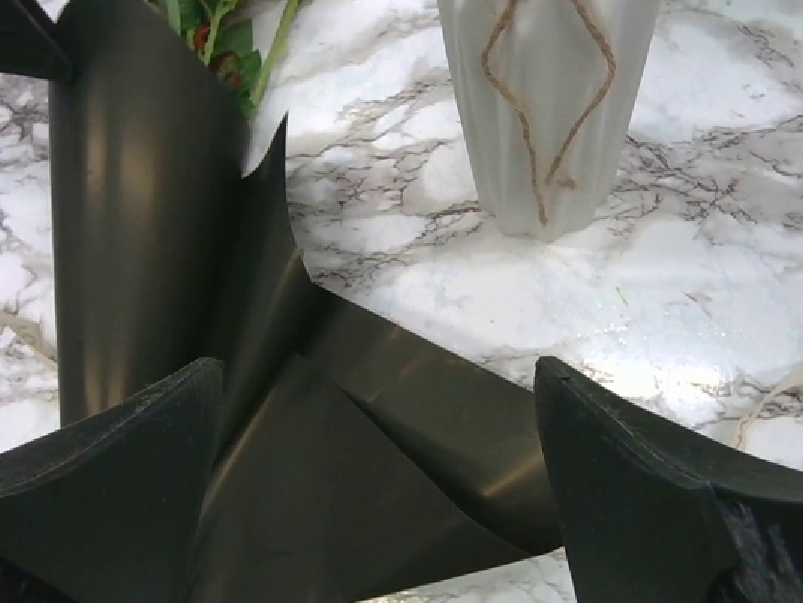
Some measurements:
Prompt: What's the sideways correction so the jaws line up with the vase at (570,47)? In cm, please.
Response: My estimate is 6.1 cm right.

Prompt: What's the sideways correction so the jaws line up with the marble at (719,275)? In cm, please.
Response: My estimate is 18.9 cm right.

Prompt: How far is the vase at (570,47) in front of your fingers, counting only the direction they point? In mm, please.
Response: 97 mm or so.

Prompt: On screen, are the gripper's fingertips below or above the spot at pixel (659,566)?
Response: In the 2D image, the gripper's fingertips are above the spot at pixel (659,566).

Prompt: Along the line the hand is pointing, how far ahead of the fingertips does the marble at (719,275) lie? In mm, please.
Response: Still 140 mm.

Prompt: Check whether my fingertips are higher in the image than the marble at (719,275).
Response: No.

